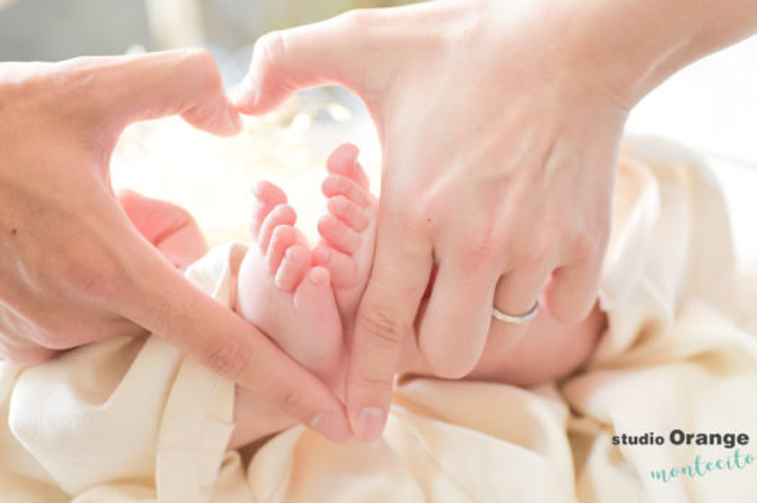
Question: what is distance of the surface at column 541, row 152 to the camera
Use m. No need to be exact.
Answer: 0.41 metres.

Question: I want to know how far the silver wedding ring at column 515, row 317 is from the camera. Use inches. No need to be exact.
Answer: About 17 inches.

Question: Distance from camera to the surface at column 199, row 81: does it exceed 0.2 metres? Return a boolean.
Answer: true

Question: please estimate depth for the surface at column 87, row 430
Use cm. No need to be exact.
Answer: It's about 40 centimetres away.

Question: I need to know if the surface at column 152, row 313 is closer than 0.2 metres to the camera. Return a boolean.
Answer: false

